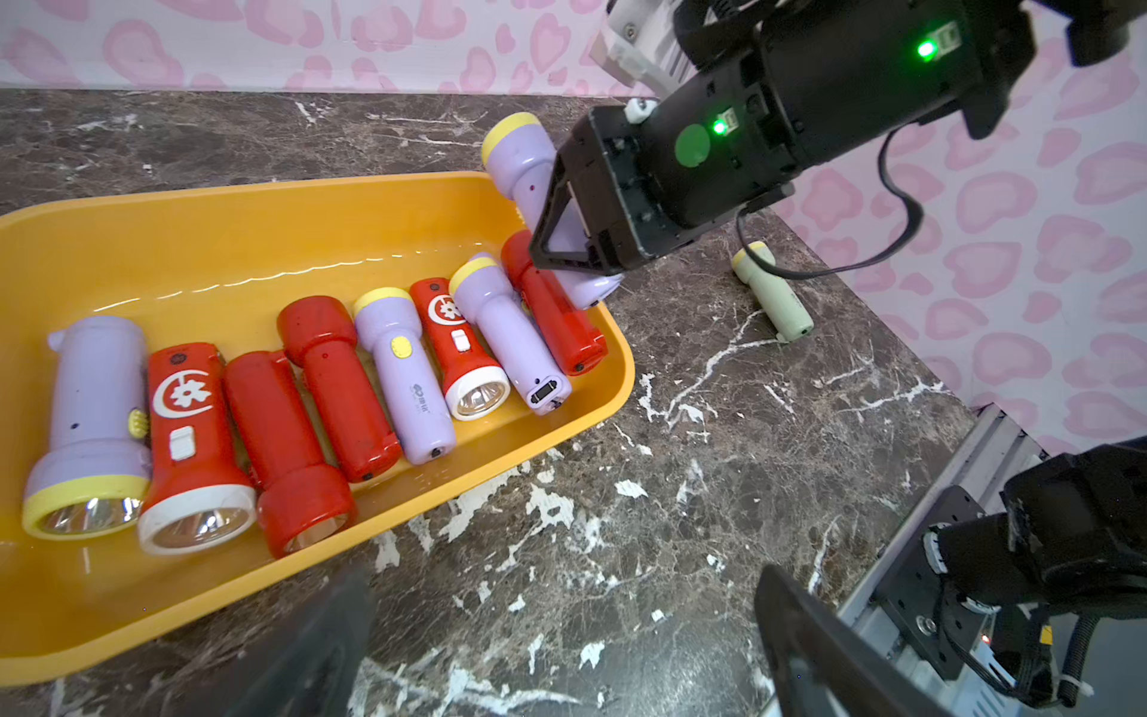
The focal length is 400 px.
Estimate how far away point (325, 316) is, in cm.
27.4
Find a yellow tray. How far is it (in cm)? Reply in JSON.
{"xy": [193, 262], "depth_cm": 28.9}
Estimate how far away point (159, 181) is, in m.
0.35
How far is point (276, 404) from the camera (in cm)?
24.5
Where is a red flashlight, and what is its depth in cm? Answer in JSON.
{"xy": [575, 342], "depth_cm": 28.3}
